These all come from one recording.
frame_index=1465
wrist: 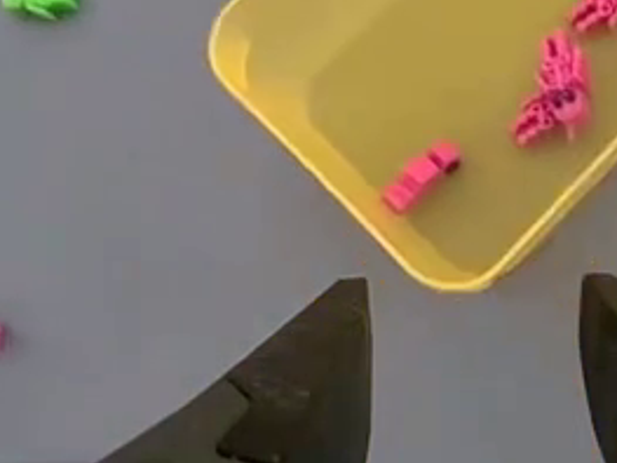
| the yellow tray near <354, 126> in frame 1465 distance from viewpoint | 301 millimeters |
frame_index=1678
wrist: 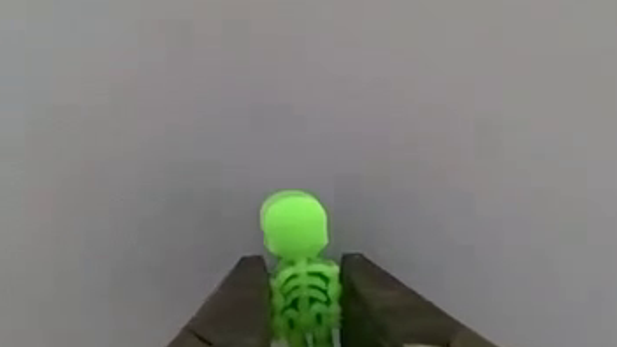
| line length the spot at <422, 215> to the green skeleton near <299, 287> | 37 millimeters |
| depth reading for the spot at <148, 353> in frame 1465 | 319 millimeters |
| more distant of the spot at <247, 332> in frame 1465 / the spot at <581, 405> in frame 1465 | the spot at <247, 332> in frame 1465 |
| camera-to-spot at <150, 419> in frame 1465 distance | 314 millimeters |
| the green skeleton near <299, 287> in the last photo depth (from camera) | 96 millimeters |
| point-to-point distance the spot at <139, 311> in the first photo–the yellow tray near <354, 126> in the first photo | 116 millimeters |
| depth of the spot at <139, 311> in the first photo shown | 324 millimeters |
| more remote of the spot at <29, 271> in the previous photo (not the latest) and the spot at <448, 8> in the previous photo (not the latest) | the spot at <29, 271> in the previous photo (not the latest) |
